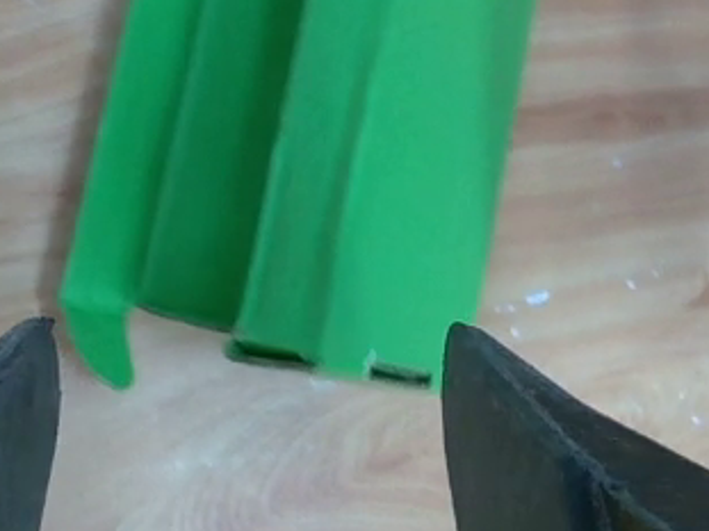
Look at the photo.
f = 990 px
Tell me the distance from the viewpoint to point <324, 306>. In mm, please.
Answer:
222 mm
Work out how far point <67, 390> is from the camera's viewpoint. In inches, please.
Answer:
9.7 in
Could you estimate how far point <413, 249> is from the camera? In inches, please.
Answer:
9.8 in
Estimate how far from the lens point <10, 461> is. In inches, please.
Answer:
4.4 in
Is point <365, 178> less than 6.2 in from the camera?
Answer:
No
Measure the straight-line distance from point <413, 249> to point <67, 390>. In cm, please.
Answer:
9.5 cm
